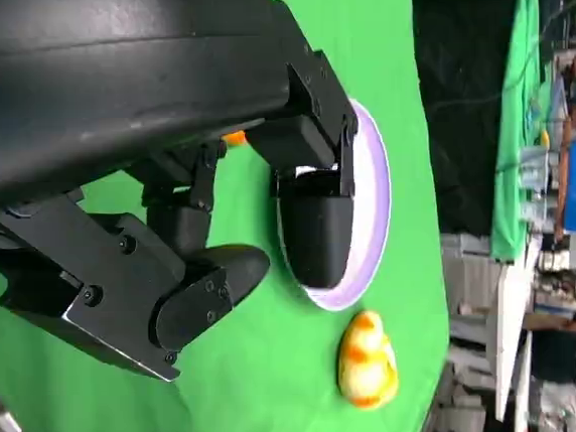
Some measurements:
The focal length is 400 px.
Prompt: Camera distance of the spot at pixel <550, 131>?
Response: Looks like 1.164 meters.

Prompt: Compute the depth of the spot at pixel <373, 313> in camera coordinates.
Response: Somewhere near 0.447 meters.

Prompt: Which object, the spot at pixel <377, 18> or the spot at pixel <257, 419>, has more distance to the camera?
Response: The spot at pixel <377, 18> is deeper.

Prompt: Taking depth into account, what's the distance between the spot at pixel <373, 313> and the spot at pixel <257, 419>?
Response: Close to 0.187 meters.

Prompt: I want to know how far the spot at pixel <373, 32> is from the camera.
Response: Estimated at 0.457 meters.

